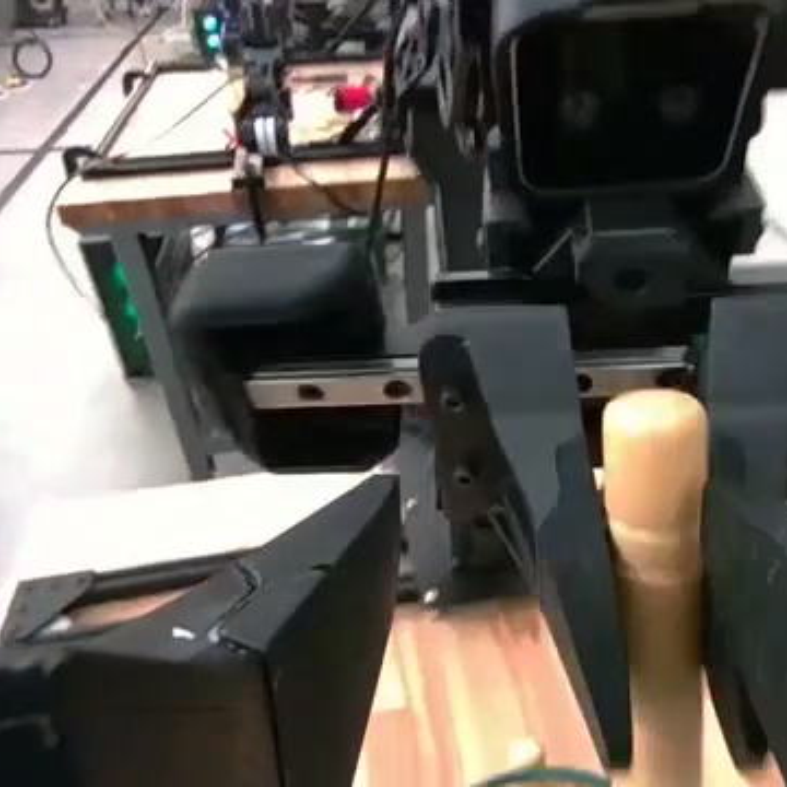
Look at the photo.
> side-to-side offset of the handle located at (654, 545) from fingertips
I need it in centimeters. Return JSON. Use signs: + is right.
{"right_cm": 1.6}
